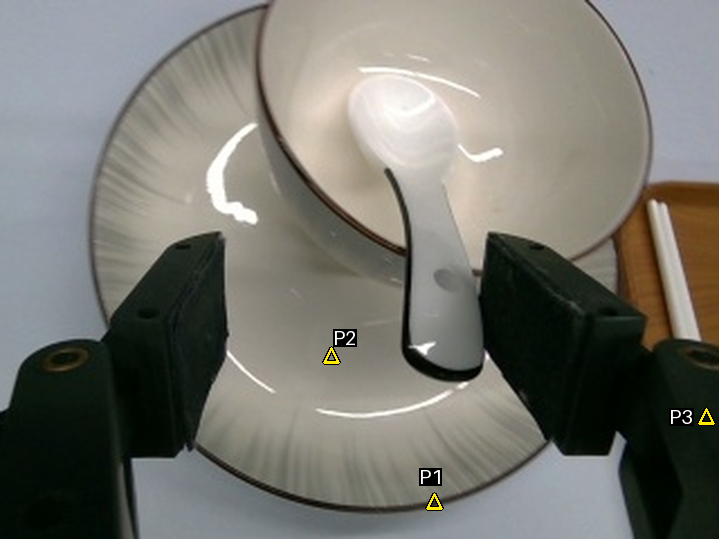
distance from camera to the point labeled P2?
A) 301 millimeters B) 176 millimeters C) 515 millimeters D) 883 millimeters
B
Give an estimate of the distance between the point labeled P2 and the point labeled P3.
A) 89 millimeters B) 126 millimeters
B
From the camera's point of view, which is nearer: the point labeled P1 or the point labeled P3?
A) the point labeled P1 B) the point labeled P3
B
